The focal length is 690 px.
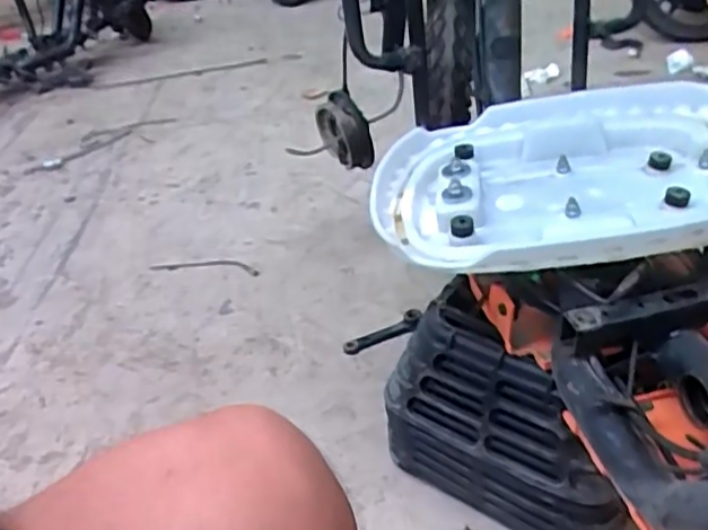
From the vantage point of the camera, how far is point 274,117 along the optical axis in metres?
1.418

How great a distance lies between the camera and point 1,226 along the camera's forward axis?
1237 millimetres

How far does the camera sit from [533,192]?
0.658 metres

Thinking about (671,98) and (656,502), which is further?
(671,98)

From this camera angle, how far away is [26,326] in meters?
1.031

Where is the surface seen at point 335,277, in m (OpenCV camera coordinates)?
(-0.028, 0.020, 1.085)

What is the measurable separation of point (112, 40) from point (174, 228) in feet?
2.127

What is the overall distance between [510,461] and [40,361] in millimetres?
666

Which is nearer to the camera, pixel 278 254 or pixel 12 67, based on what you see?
pixel 278 254

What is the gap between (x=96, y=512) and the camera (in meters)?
0.243

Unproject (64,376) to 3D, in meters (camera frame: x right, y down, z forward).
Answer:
(-0.393, 0.151, 0.947)

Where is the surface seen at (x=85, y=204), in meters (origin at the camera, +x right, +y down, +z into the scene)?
(-0.501, -0.113, 1.298)

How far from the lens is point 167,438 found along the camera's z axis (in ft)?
0.874

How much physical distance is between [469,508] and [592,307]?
32.7 cm

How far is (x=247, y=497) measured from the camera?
24.9cm

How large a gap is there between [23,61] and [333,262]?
88.4 centimetres

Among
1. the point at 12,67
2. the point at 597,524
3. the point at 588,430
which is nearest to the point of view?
the point at 588,430

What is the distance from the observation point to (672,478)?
40.8 centimetres

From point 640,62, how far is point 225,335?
1397 millimetres

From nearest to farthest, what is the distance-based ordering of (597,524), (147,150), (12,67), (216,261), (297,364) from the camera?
(597,524), (297,364), (216,261), (147,150), (12,67)

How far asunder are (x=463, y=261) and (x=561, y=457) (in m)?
0.217

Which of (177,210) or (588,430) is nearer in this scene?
(588,430)

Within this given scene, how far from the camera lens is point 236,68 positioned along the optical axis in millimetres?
1714
